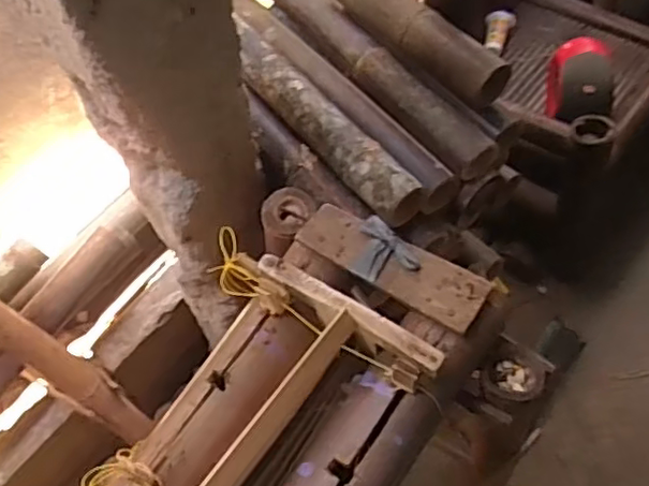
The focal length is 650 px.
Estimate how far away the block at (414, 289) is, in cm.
60.5
